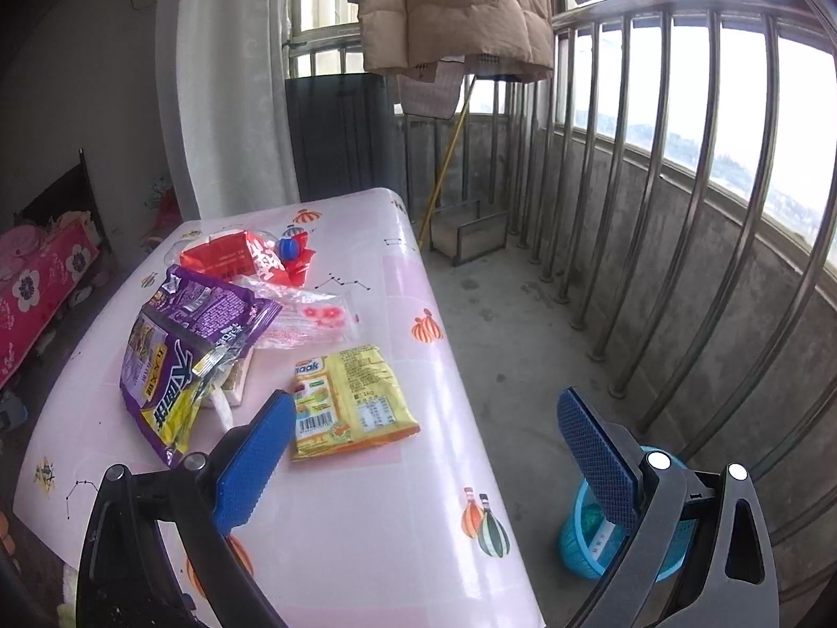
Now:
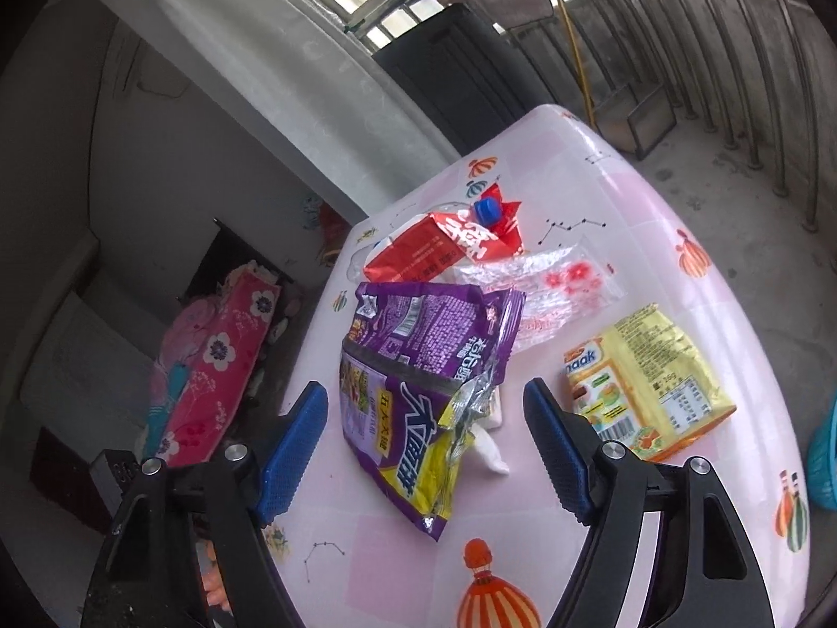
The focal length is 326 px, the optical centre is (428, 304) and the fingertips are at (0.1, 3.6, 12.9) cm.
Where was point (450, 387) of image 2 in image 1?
[208, 347]
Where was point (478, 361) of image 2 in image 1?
[233, 338]
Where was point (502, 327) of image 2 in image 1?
[257, 322]
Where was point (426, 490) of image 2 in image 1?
[172, 424]
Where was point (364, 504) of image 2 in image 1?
[123, 446]
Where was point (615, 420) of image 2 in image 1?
[320, 412]
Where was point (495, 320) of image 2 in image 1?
[254, 316]
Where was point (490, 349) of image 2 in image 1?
[244, 333]
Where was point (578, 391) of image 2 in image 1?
[299, 387]
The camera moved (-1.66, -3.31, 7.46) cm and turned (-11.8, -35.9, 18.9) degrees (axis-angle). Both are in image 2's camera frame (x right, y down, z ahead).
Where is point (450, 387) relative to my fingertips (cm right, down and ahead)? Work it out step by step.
Match in image 1: (208, 347)
Lens distortion: too large to triangulate
Depth by eye ~ 17.2 cm
Right of the camera = (x - centre x) * depth / focal length = (450 - 428) * 17.2 / 326 = 1.2 cm
Down from the camera = (y - centre y) * depth / focal length = (387 - 304) * 17.2 / 326 = 4.4 cm
From the fingertips = (right, down, depth) - fingertips = (1.2, 4.4, 17.2) - (0.1, 3.6, 12.9) = (1.1, 0.8, 4.3) cm
Is that point where the fingertips would close? no
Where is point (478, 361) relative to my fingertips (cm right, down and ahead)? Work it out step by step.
Match in image 1: (233, 338)
Lens distortion: too large to triangulate
Depth by eye ~ 17.6 cm
Right of the camera = (x - centre x) * depth / focal length = (478 - 428) * 17.6 / 326 = 2.7 cm
Down from the camera = (y - centre y) * depth / focal length = (361 - 304) * 17.6 / 326 = 3.1 cm
From the fingertips = (right, down, depth) - fingertips = (2.7, 3.1, 17.6) - (0.1, 3.6, 12.9) = (2.6, -0.5, 4.7) cm
Is that point where the fingertips would close? no
